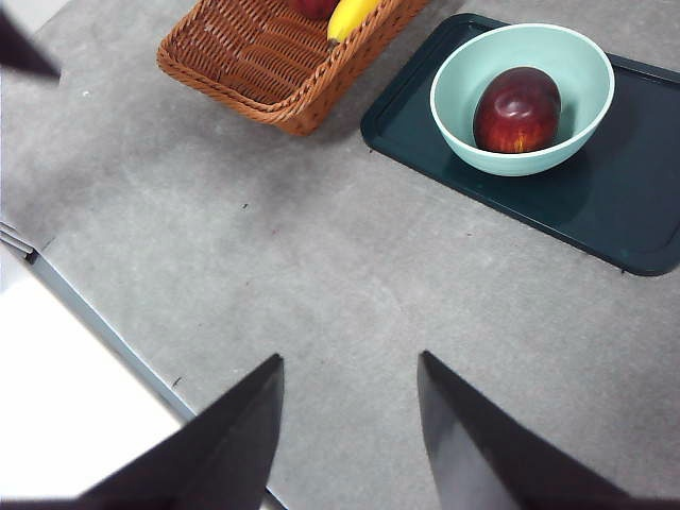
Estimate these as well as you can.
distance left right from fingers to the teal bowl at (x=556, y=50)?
right 0.152m
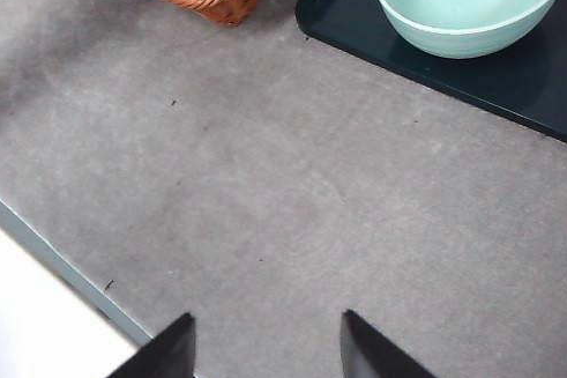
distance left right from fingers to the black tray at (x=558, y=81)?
right 0.188m
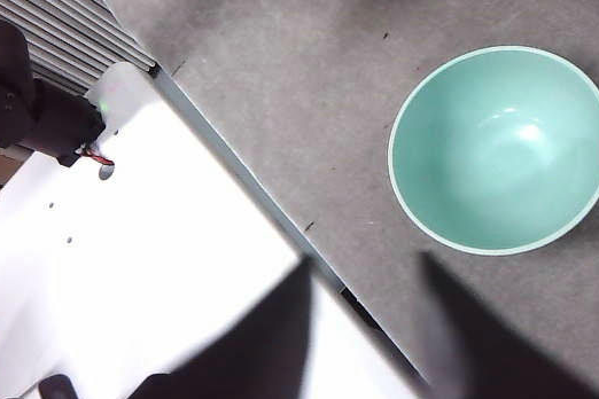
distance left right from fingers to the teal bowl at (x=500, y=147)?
right 0.088m
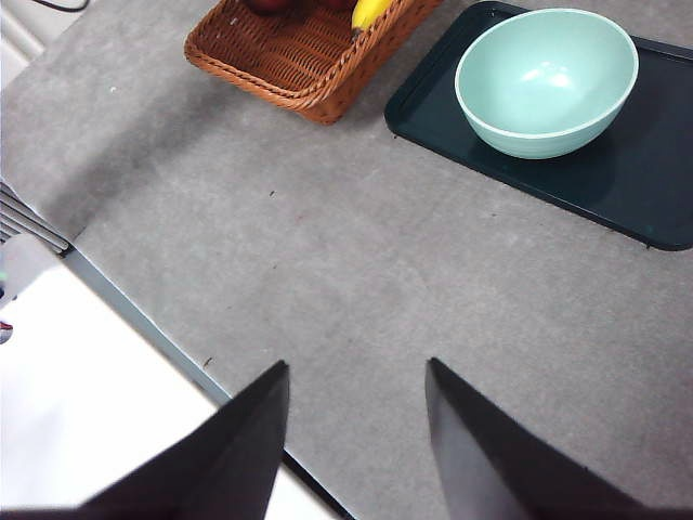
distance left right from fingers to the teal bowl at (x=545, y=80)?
right 0.153m
